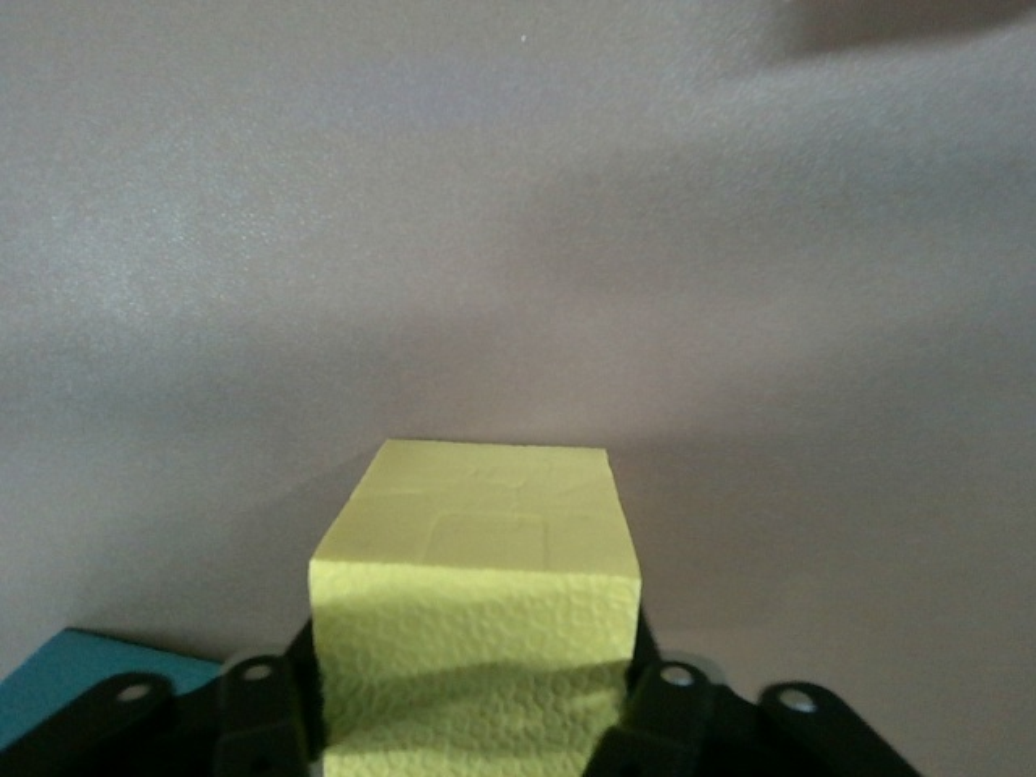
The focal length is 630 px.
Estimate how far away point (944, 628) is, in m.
0.184
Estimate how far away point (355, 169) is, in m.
0.153
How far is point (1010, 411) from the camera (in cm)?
16.5
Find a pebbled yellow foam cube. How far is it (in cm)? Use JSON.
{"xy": [476, 573], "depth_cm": 11.5}
